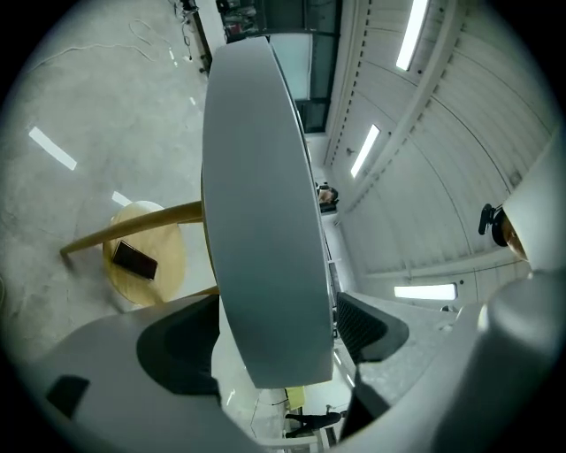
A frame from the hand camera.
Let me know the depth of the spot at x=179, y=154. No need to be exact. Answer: Approximately 114cm.
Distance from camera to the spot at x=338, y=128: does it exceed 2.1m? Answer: yes
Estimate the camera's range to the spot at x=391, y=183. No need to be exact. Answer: I'd estimate 244cm.
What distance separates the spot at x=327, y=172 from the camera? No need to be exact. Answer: About 550cm.
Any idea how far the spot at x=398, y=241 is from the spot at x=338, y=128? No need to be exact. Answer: roughly 406cm
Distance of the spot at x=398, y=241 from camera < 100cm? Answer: no
